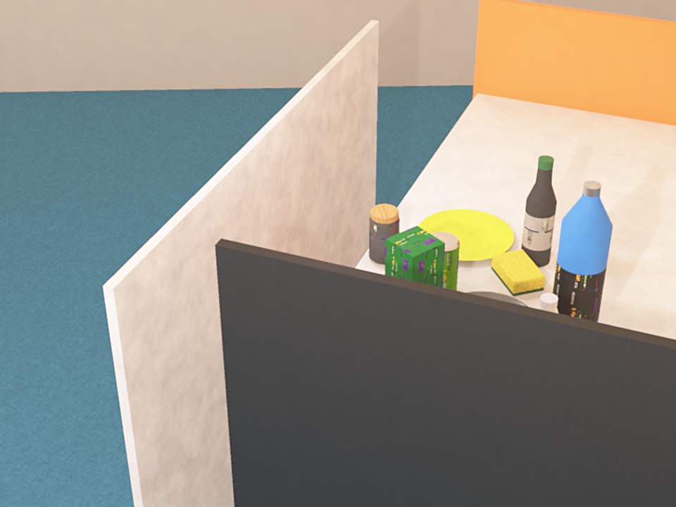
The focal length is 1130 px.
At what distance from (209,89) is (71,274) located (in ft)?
4.976

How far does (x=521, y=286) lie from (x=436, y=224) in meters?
0.284

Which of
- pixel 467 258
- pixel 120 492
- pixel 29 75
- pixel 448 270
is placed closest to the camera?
pixel 448 270

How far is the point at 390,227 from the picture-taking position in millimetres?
2215

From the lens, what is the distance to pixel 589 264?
6.392ft

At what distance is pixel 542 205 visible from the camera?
2182 mm

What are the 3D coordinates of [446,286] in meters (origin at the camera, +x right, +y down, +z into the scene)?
(0.206, 0.064, 2.139)

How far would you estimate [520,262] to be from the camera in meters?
2.213

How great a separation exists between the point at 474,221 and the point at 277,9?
2.734m

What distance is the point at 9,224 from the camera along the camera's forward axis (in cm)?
410.4

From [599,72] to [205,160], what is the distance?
2094mm

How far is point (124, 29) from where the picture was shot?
4.909m

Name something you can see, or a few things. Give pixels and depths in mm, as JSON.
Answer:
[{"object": "bottle", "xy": [583, 255], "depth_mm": 1940}]

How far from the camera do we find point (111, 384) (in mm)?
3349

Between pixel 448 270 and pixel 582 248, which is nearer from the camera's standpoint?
pixel 582 248

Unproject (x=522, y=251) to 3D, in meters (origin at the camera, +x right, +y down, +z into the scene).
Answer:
(0.368, -0.005, 2.247)

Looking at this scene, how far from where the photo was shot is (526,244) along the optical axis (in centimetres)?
224.3

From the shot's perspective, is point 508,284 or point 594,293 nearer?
point 594,293
